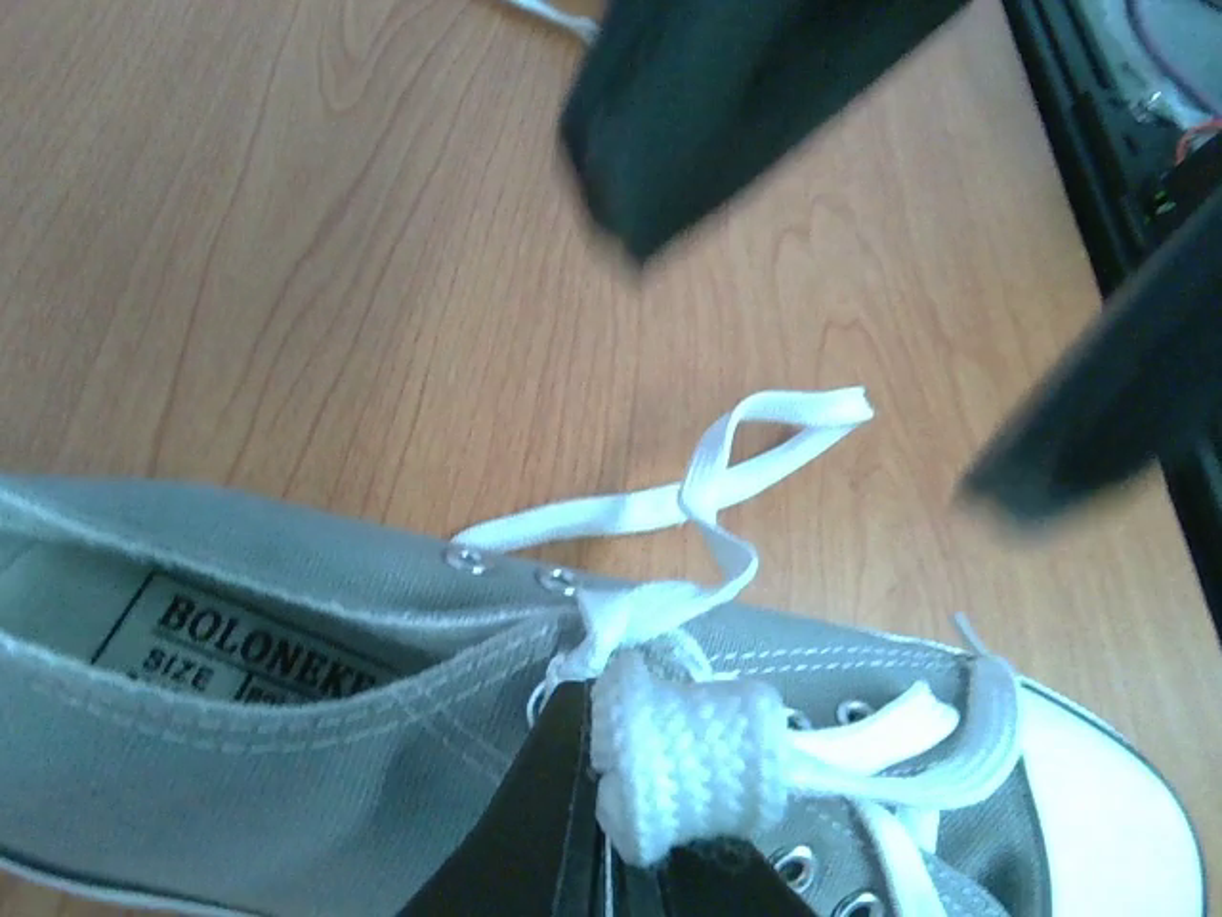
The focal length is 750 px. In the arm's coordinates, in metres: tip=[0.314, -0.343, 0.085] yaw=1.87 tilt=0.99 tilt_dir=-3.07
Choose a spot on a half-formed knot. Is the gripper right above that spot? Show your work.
Half-formed knot: at (690, 755)
Where the gripper would land: (609, 731)
Gap right in the image ≈ -0.001 m
Gap up in the image ≈ -0.007 m
Image right, in the arm's axes = (cos(yaw), sin(yaw)) = (cos(1.87), sin(1.87)) = (-0.295, 0.956)
Image up, in the arm's axes = (-sin(yaw), cos(yaw)) = (-0.956, -0.295)
Move = gap right · image right + gap up · image up = -0.001 · (-0.295, 0.956) + (-0.007) · (-0.956, -0.295) = (0.007, 0.001) m
Target = tip + move = (0.314, -0.343) + (0.007, 0.001) = (0.321, -0.342) m
Length of the move = √(0.007² + 0.001²) = 0.007 m
Lined up (within 0.02 m)? 0.007 < 0.02, so yes
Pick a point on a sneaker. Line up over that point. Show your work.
Sneaker: at (260, 629)
Where the gripper would land: (609, 731)
Gap right in the image ≈ -0.048 m
Gap up in the image ≈ 0.021 m
Image right, in the arm's axes = (cos(yaw), sin(yaw)) = (cos(1.87), sin(1.87)) = (-0.295, 0.956)
Image up, in the arm's axes = (-sin(yaw), cos(yaw)) = (-0.956, -0.295)
Move = gap right · image right + gap up · image up = -0.048 · (-0.295, 0.956) + 0.021 · (-0.956, -0.295) = (-0.006, -0.052) m
Target = tip + move = (0.314, -0.343) + (-0.006, -0.052) = (0.308, -0.395) m
Length of the move = √((-0.006)² + (-0.052)²) = 0.052 m
Lined up already (within 0.02 m)? 0.052 ≥ 0.02, so no
